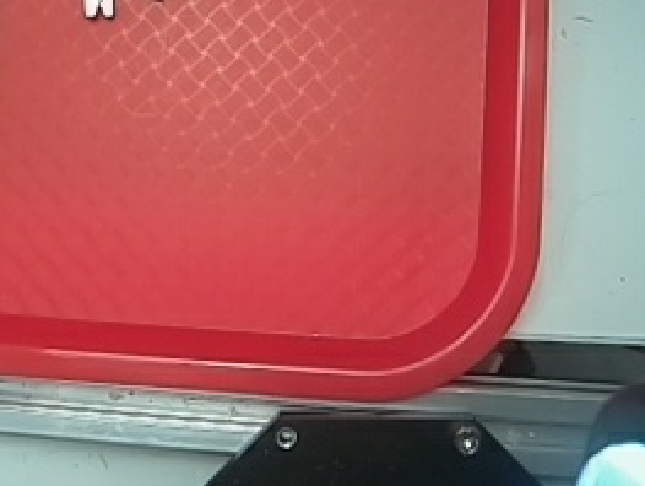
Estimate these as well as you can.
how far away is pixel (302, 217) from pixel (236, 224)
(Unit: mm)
around 24 mm
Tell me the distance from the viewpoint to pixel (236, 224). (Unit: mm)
around 290 mm
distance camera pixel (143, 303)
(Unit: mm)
around 288 mm
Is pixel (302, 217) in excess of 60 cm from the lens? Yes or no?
no
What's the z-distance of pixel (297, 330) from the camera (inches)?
around 11.5 in
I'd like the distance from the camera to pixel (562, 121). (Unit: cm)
around 30.0 cm
